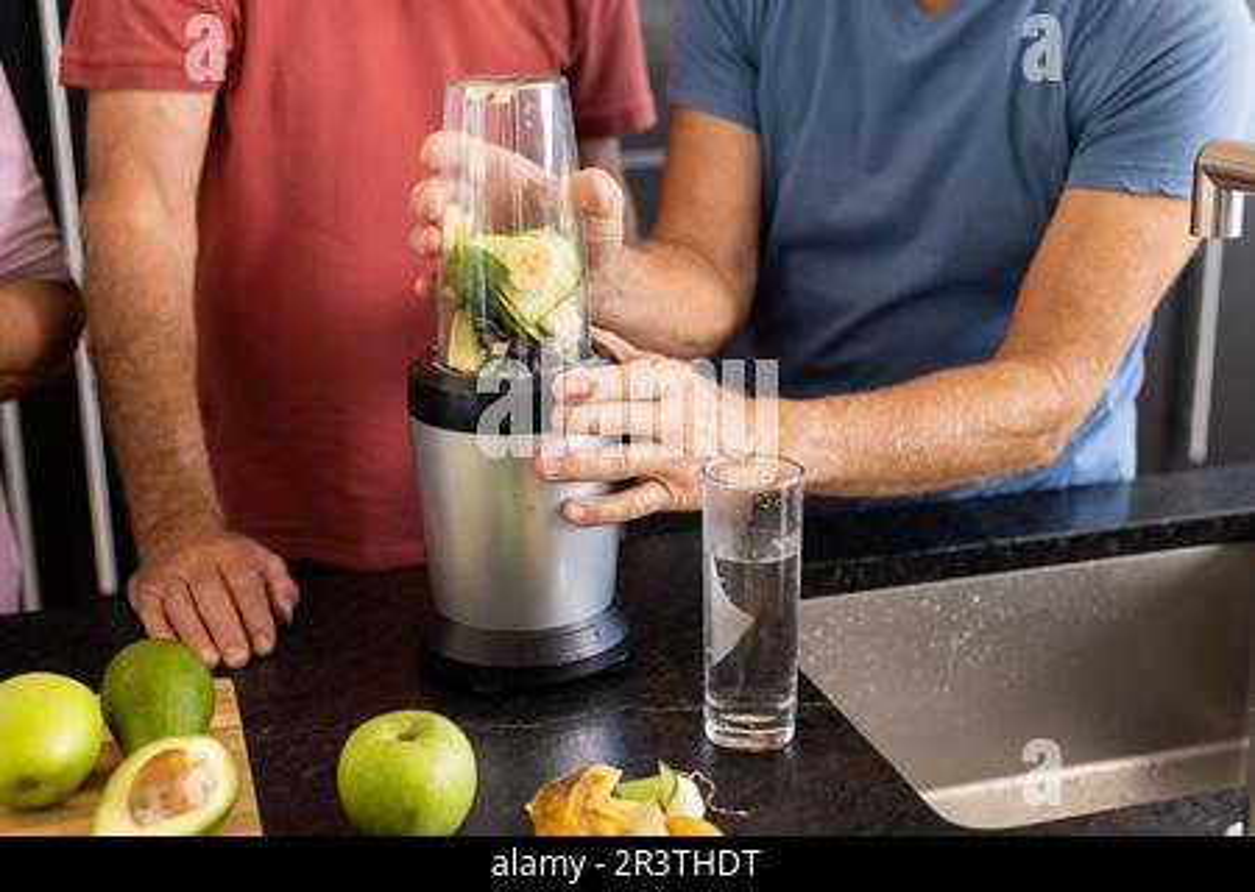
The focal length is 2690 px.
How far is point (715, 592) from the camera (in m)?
1.563
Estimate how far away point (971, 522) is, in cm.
191.2
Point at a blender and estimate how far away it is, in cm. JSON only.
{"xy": [506, 402], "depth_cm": 156.6}
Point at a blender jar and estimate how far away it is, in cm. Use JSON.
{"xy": [511, 229], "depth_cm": 163.4}
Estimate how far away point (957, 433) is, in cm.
186.8
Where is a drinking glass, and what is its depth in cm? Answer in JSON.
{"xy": [751, 600], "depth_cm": 155.6}
